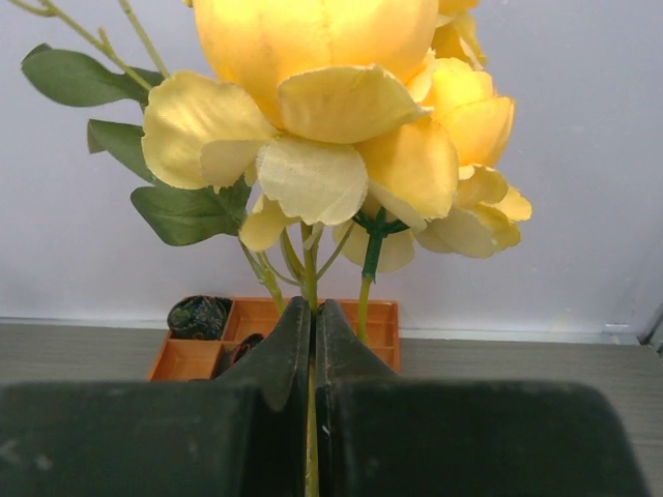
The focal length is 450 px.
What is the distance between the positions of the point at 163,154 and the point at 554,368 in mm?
677

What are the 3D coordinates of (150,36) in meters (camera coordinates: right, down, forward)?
(-0.188, -0.220, 0.462)

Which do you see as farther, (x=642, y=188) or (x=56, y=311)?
(x=56, y=311)

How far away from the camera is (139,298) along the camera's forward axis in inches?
28.78

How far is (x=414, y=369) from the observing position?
0.65 metres

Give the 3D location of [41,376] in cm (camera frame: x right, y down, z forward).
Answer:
(-45.1, 19.9, 68.0)

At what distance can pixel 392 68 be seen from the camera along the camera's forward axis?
7.9cm

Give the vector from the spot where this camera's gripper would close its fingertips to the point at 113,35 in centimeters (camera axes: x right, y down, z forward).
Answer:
(-22.3, -24.4, 31.6)

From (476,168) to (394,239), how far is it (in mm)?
31

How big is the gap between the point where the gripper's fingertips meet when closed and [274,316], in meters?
0.57

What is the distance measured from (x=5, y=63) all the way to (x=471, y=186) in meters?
0.59

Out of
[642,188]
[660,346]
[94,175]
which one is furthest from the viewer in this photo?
[660,346]

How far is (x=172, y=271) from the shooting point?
0.68 meters

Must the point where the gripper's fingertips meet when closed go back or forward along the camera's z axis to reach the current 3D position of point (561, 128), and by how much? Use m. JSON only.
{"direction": "forward", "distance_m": 0.335}

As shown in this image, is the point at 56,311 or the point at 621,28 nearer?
the point at 621,28

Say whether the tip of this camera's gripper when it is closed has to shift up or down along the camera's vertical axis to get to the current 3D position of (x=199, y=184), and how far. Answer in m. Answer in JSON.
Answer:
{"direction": "up", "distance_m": 0.033}

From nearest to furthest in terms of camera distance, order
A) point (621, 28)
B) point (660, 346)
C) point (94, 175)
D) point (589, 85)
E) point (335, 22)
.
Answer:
point (335, 22), point (621, 28), point (589, 85), point (94, 175), point (660, 346)

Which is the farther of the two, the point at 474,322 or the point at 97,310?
the point at 97,310

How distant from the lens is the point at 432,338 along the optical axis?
27.08 inches

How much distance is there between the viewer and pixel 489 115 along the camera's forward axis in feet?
0.32

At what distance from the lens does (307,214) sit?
0.09 metres

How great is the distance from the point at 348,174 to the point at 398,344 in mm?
572

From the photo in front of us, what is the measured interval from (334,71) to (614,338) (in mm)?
747

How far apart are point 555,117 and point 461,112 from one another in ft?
1.47

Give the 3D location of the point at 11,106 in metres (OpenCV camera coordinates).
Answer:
(-0.382, -0.171, 0.524)

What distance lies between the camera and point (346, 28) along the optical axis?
73 millimetres

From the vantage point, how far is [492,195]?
0.347ft
